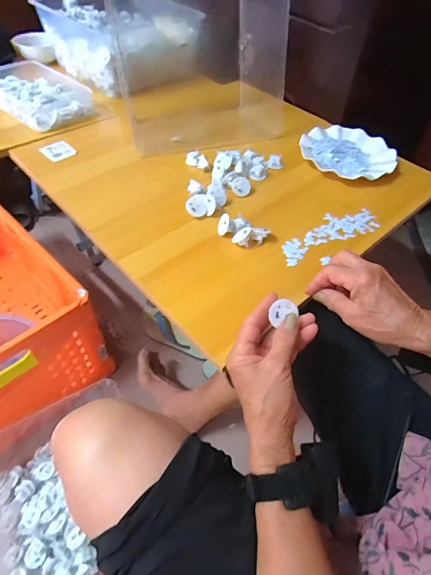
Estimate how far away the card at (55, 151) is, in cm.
69.7
